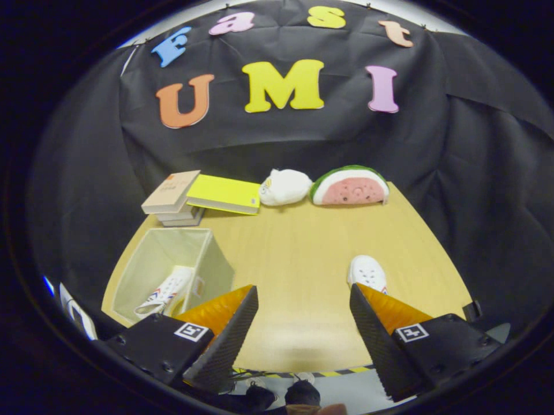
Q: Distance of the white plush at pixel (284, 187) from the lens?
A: 25.1 in
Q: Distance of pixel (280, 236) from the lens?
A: 22.2 in
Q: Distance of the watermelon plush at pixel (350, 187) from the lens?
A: 23.6 in
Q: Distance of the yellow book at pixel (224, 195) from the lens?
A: 25.3 in
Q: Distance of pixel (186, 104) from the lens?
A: 27.6 in
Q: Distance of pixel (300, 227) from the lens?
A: 23.1 in
